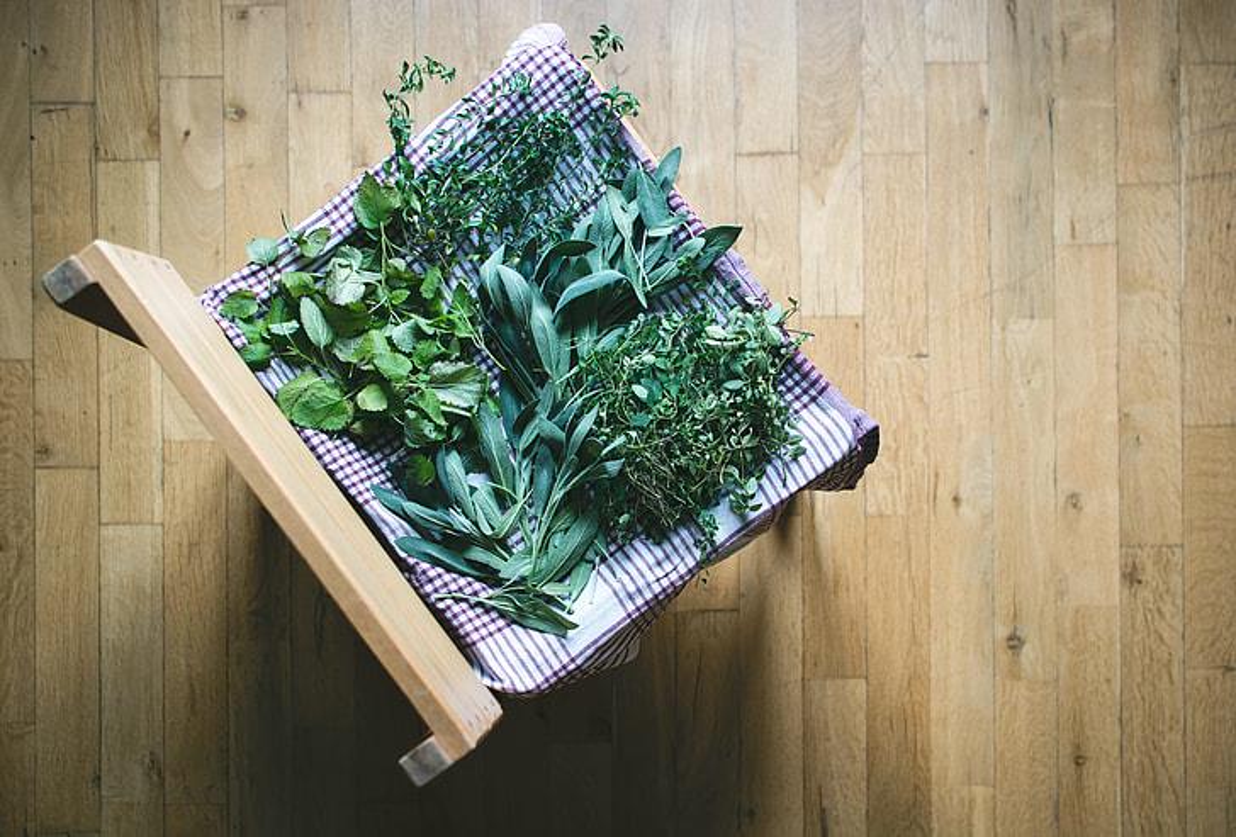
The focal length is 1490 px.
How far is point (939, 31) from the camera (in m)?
1.457
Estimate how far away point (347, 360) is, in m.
1.151
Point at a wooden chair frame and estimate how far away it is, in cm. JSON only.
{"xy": [292, 477], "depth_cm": 104.0}
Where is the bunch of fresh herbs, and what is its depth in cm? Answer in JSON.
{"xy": [688, 416], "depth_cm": 112.2}
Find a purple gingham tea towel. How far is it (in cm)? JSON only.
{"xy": [623, 566], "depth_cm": 115.5}
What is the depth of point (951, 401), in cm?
146.0
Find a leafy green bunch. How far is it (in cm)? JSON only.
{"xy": [367, 345], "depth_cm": 114.7}
